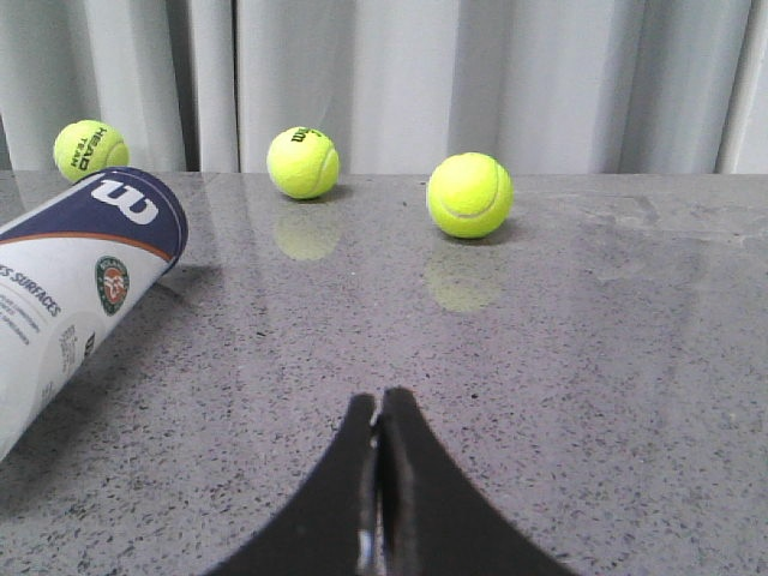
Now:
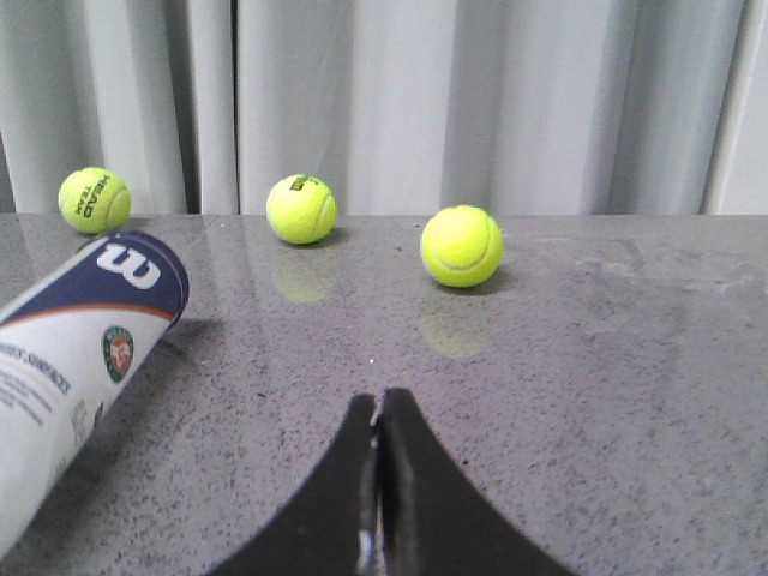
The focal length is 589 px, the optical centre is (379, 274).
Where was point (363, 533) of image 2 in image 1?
on the gripper
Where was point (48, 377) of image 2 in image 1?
[36, 298]
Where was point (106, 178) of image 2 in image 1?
[102, 130]
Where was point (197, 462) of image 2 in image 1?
[192, 394]
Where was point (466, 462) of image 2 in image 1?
[475, 396]
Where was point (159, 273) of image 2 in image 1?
[156, 211]
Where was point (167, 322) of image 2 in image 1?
[164, 262]
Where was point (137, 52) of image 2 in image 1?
[134, 0]
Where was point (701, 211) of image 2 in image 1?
[716, 171]
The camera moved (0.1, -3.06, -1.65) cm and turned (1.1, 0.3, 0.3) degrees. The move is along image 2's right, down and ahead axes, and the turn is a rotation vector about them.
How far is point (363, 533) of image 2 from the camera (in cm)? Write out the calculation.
Match in image 1: it moves with the camera, so can't triangulate
Estimated depth ≈ 6.9 cm
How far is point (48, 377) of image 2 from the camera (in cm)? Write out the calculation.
Match in image 1: (36, 298)
Lens distortion: small
Corrected for the turn = (36, 298) rotated by (-1.1, -0.3, -0.3) degrees = (32, 311)
Disparity in y = 311 − 377 = -66 px
Pixels from centre = 311 − 274 = 37 px
Depth = (focal length × move down − pixels from centre × move ahead) ÷ disparity = (589 × (-3.06) − 37 × (-1.65)) ÷ (-66) = (-1802.34 − (-61.05)) ÷ (-66) = -1741.29 ÷ (-66) = 26.4 cm
